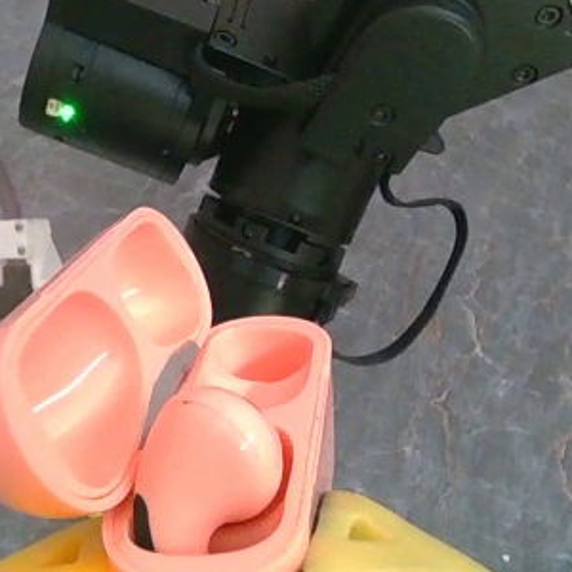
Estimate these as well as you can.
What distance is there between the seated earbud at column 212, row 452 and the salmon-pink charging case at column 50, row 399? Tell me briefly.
1.8 centimeters or so.
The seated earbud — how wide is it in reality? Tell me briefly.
About 1.5 centimeters across.
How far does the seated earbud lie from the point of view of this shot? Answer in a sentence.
I'd say 7.3 centimeters.
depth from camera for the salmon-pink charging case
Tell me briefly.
About 7.8 centimeters.
